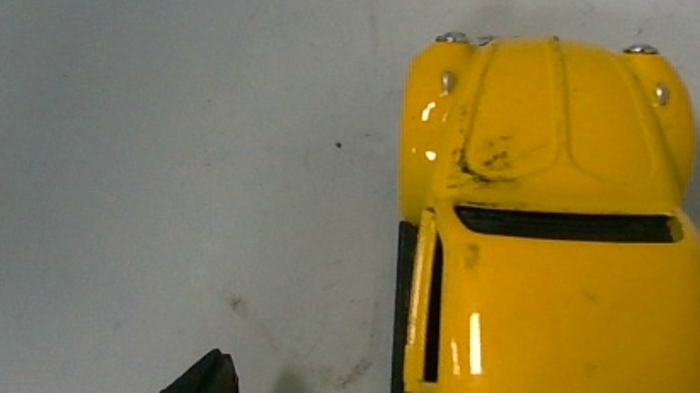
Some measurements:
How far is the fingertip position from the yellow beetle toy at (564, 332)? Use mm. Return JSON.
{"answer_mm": 21}
